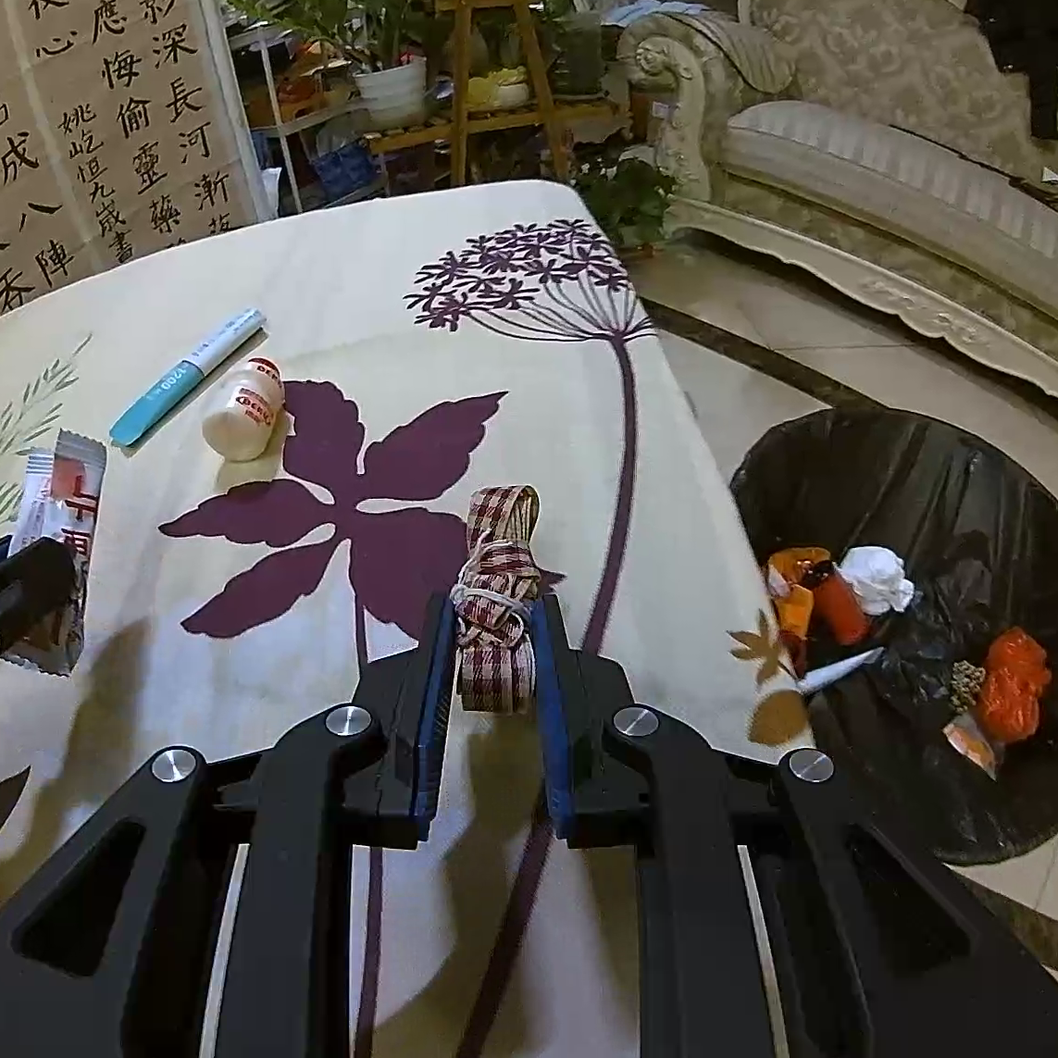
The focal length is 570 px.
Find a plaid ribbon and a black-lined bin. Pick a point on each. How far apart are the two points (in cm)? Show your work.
Plaid ribbon: pixel (501, 578), depth: about 12.3 cm
Black-lined bin: pixel (938, 474), depth: about 28.5 cm
Gap across the image: about 28.2 cm
Depth gap = 28.5 - 12.3 = 16.2 cm
Distance = sqrt(gap across the image^2 + depth gap^2) = sqrt(28.2^2 + 16.2^2) = 32.5 cm
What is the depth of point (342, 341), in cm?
24.7
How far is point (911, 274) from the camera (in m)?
1.061
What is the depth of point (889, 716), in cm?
22.1
